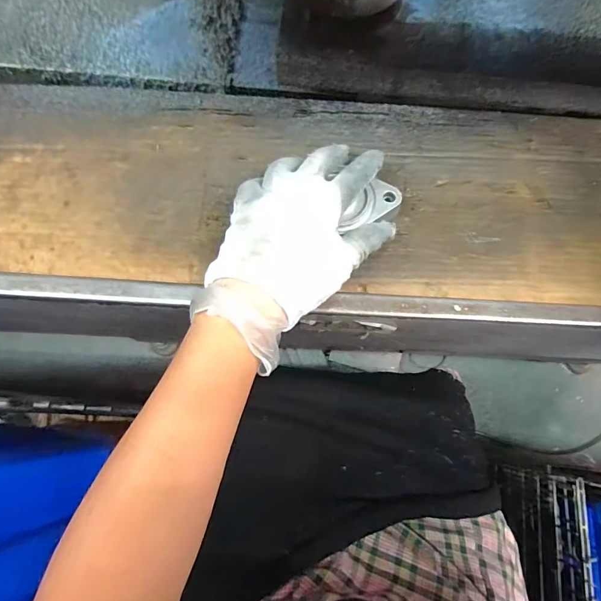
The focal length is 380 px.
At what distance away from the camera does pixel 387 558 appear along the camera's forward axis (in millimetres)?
435

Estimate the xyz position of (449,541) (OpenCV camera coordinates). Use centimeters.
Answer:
(18.6, 29.5, 44.6)

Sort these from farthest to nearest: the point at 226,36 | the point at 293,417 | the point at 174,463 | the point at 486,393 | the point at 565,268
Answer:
the point at 486,393
the point at 293,417
the point at 226,36
the point at 565,268
the point at 174,463

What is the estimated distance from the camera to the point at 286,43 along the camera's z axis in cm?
33.5

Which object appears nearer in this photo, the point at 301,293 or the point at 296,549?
the point at 301,293

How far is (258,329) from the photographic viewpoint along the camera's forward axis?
0.771ft

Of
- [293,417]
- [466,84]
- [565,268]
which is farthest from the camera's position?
[293,417]

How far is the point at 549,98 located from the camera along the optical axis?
1.064 ft

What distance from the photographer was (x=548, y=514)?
0.63 m

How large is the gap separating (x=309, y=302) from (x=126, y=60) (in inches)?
13.40

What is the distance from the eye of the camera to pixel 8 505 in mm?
375

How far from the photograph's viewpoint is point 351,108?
14.05 inches

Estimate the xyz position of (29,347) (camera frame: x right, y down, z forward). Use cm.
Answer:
(-77.9, 13.6, 122.5)

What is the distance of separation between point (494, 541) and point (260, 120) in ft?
1.81

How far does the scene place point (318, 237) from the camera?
0.880 ft

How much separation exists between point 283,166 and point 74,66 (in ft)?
0.92

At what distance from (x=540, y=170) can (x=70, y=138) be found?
0.42 metres

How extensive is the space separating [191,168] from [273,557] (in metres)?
0.42

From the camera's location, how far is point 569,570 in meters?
0.58

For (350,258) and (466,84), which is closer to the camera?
(350,258)

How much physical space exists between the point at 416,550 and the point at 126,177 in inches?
20.05

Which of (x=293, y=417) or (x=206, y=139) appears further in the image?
(x=293, y=417)

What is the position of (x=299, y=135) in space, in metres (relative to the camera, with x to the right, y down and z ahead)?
(0.002, -0.148, 0.341)
